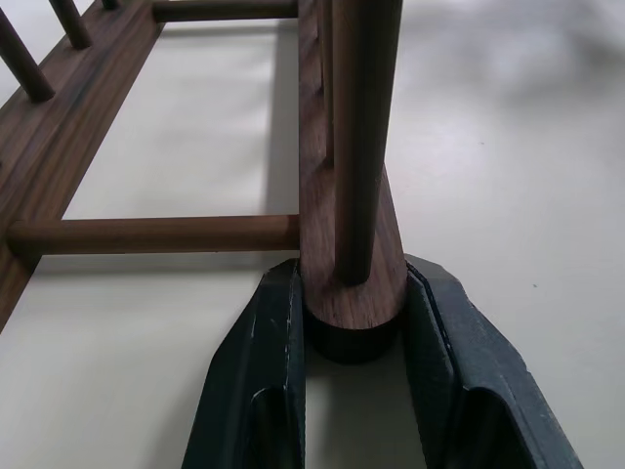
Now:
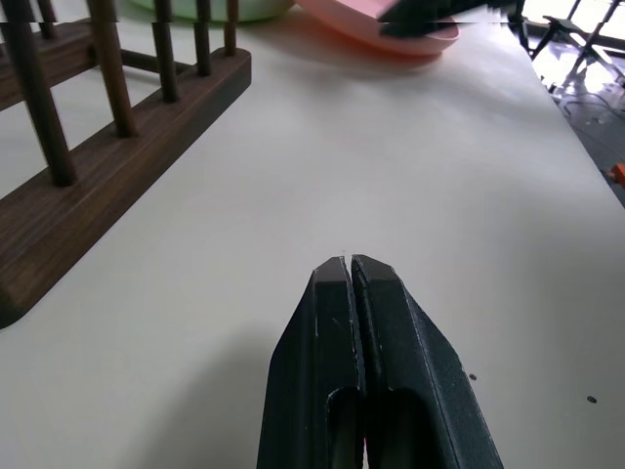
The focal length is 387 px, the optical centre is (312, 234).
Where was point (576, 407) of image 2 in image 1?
out of view
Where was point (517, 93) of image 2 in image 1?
out of view
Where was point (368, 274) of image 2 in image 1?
on the gripper
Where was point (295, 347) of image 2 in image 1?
on the gripper
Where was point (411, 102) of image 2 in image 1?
out of view
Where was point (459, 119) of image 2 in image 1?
out of view
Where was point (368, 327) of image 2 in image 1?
on the gripper
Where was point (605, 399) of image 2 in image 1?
out of view
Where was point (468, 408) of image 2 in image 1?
on the gripper
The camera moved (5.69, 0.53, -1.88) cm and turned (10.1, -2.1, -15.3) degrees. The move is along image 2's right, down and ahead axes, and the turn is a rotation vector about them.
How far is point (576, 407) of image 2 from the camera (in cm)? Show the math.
In image 1: out of view, so can't triangulate
Estimated depth ≈ 12.2 cm
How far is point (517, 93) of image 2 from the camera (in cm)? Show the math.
In image 1: out of view, so can't triangulate
Estimated depth ≈ 32.5 cm
